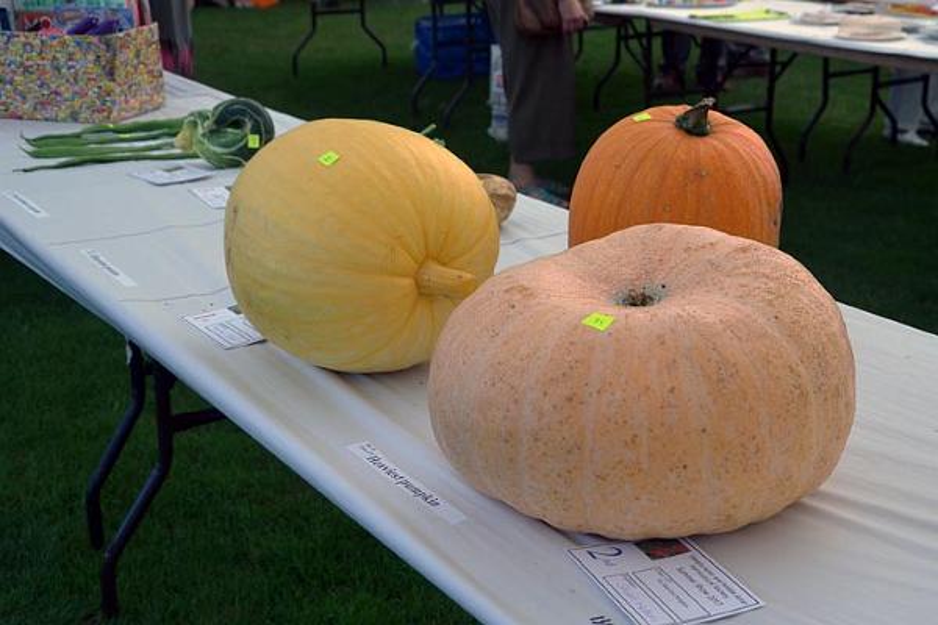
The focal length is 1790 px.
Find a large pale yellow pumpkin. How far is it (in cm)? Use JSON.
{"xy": [648, 383], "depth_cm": 210.7}
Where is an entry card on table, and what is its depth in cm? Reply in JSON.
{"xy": [172, 175], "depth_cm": 336.1}
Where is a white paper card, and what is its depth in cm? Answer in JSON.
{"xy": [407, 483], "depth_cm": 227.1}
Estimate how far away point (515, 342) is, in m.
2.168
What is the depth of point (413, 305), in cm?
242.9
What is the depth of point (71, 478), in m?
3.700
